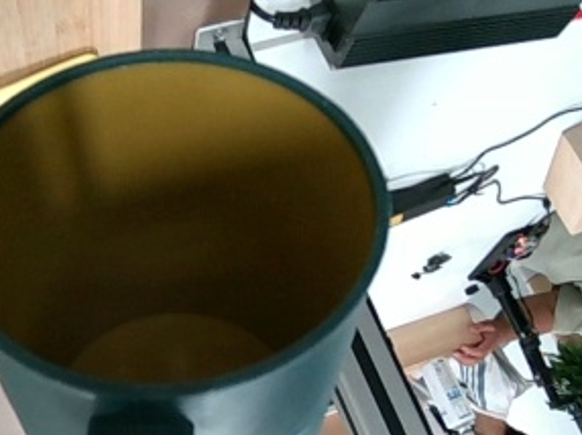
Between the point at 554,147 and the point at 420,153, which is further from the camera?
the point at 554,147

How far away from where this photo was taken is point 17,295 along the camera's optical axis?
0.177 meters

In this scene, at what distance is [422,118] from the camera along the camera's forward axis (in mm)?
949

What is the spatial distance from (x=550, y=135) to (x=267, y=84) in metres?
1.069

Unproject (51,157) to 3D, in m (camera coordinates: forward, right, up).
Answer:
(0.174, -0.054, 0.014)

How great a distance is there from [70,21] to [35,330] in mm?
397

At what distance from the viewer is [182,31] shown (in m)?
0.625

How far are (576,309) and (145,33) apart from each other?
137.5 cm

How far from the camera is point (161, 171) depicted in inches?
7.49

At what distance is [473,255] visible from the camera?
1.557 meters

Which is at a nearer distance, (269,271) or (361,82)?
(269,271)

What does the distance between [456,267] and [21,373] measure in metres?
1.505

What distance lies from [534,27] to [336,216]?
64.1 cm

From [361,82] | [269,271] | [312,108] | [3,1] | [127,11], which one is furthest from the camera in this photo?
[361,82]

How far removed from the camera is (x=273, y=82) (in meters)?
0.164

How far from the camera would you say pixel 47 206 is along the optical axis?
0.591 feet

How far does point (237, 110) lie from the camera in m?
0.174

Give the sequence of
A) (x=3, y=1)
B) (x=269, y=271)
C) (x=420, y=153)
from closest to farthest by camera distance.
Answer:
(x=269, y=271) → (x=3, y=1) → (x=420, y=153)

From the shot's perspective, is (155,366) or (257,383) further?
(155,366)

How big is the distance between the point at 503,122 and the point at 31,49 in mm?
682

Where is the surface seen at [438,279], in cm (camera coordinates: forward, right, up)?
(160.3, 28.6, -12.6)

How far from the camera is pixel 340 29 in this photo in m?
0.656

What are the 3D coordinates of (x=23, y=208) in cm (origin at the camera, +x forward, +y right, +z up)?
(17.3, -6.0, 0.2)
